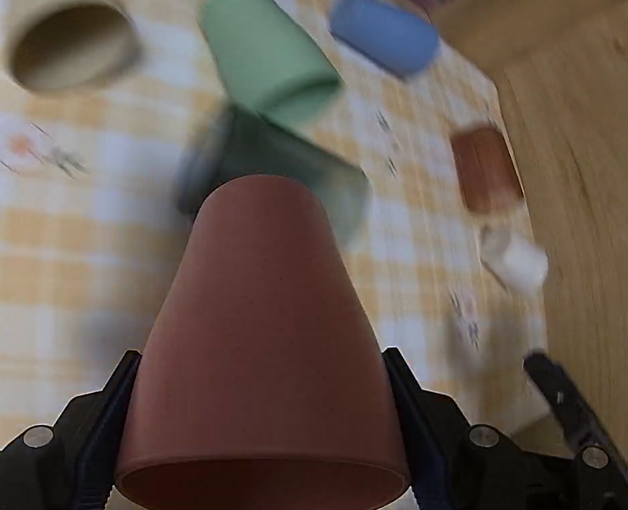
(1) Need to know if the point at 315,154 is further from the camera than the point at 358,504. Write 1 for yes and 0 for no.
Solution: 1
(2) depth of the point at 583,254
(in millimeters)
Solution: 538 millimetres
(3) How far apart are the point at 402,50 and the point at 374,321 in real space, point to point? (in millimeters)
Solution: 271 millimetres
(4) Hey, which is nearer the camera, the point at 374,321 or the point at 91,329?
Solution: the point at 91,329
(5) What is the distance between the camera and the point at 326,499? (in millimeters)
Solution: 103 millimetres
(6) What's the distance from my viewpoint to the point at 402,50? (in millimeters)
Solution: 383 millimetres
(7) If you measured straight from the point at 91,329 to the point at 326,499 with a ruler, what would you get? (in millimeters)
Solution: 142 millimetres
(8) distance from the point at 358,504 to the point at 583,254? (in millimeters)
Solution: 601 millimetres
